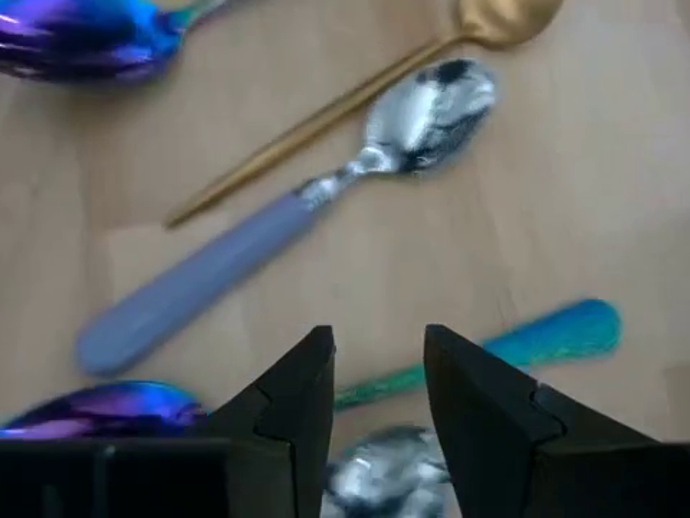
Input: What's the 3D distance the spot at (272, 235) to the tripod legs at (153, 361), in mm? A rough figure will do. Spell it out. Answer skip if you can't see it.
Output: skip
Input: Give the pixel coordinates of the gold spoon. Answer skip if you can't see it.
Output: (374, 94)
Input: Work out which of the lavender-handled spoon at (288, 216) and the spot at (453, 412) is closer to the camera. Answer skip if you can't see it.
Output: the spot at (453, 412)
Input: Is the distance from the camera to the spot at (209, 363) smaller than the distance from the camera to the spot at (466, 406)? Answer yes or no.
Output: no
